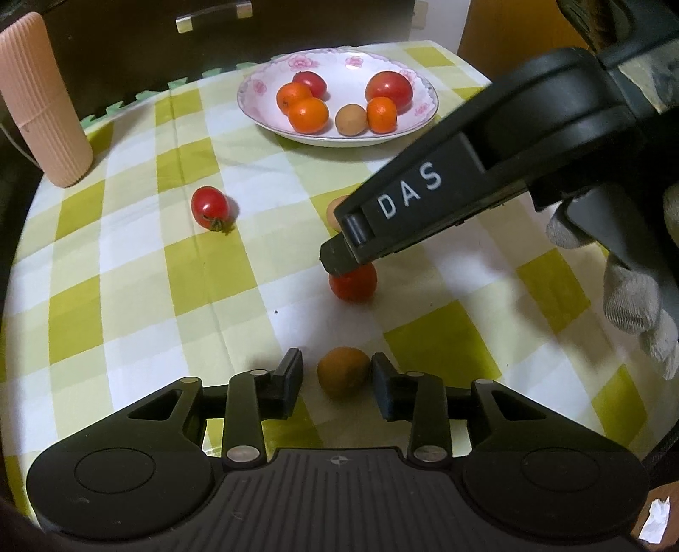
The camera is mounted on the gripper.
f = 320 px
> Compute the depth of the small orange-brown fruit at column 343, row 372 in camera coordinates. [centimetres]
Around 15.1 cm.
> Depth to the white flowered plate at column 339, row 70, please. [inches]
Around 11.6 in.
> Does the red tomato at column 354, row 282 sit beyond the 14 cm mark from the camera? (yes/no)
Yes.
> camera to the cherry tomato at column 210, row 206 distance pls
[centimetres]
Around 19.2 cm.
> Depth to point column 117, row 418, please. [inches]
Around 2.5 in.
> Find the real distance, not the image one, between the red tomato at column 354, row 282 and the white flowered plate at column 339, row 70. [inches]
Around 10.5 in.
